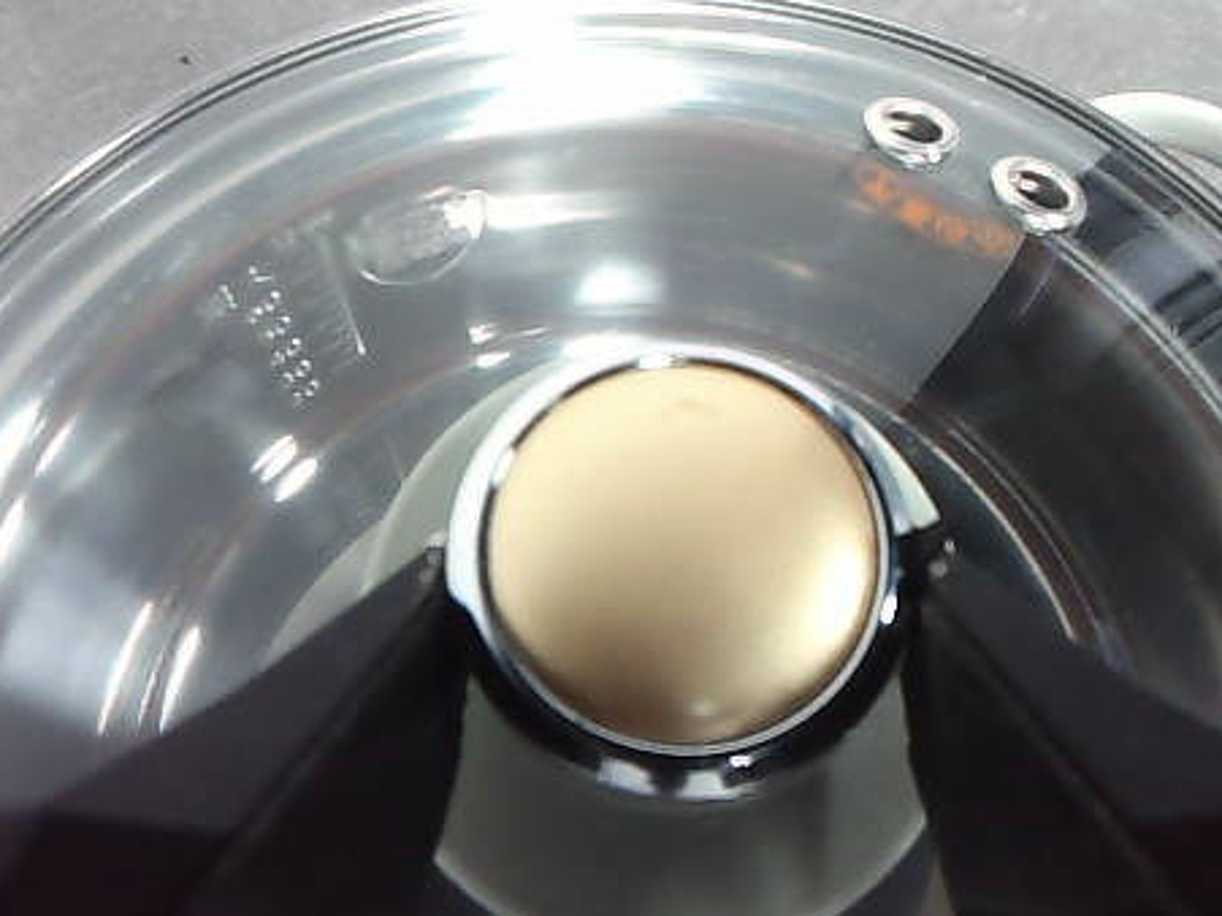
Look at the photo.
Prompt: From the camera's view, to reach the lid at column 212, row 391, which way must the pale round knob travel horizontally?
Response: left

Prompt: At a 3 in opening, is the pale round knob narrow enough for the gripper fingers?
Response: yes

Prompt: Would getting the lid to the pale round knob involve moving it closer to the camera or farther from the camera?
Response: closer

